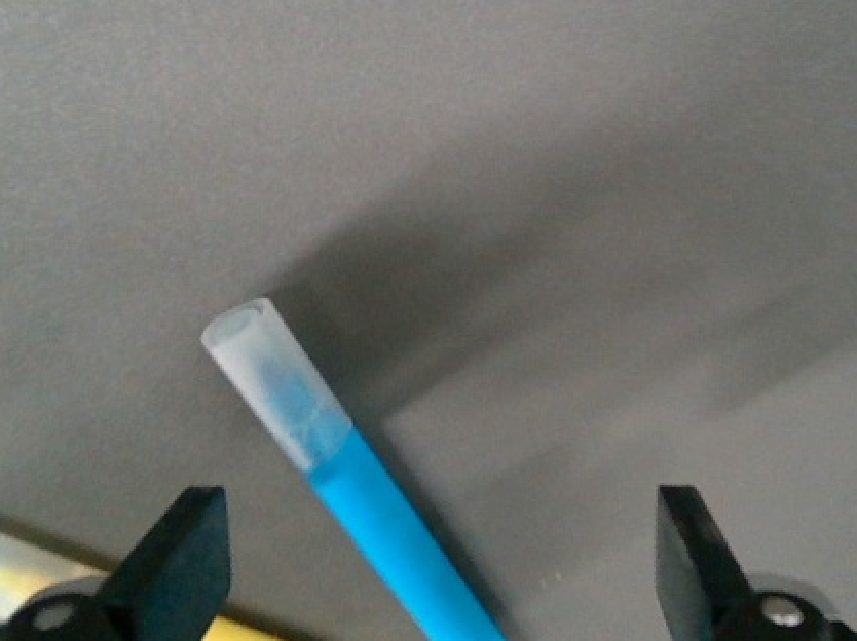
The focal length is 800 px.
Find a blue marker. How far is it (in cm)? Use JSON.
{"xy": [251, 344], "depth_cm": 15.8}
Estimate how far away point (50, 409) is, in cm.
16.4
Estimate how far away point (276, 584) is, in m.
0.19
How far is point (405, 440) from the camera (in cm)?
18.0
